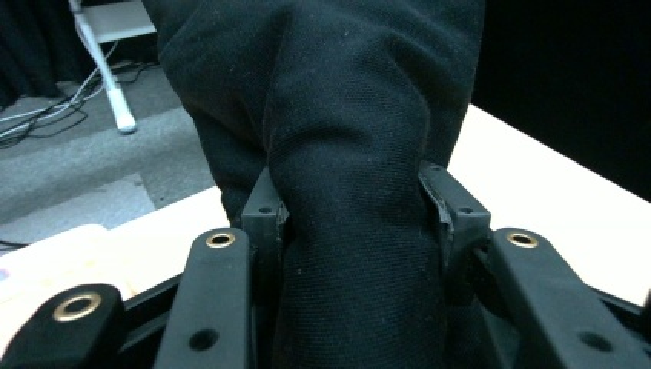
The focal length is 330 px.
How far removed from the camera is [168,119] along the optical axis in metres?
1.551

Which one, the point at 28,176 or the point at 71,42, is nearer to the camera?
the point at 28,176

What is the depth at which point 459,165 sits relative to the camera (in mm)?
441

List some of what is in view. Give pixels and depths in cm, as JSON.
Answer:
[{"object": "cloth", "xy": [361, 177], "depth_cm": 7.9}]

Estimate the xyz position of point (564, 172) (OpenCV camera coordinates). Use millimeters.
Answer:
(316, -16, 437)

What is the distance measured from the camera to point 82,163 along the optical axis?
1.329 metres

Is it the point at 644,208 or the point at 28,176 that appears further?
the point at 28,176

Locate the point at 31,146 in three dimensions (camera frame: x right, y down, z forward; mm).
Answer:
(-1239, -160, 1392)

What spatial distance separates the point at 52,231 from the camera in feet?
3.604

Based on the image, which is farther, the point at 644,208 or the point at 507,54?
the point at 507,54

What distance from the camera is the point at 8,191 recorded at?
121.9 cm

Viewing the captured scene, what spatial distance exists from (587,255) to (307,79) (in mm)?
396

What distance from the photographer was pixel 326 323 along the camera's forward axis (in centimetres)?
7.3

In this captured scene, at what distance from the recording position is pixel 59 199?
1196 millimetres

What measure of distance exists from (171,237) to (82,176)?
3.993 feet

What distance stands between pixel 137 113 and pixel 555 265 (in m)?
1.817

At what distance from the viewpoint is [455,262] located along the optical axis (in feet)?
0.263

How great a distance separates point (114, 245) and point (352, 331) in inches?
9.68
